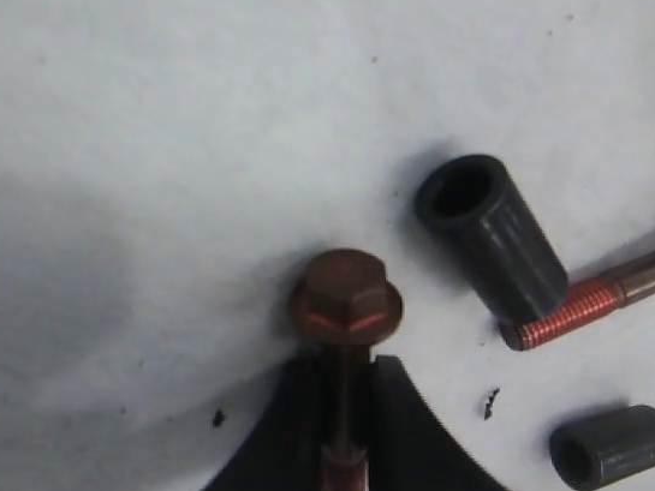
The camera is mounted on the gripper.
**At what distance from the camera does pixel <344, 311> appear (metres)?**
0.097 m

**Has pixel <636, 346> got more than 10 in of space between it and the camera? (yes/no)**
no

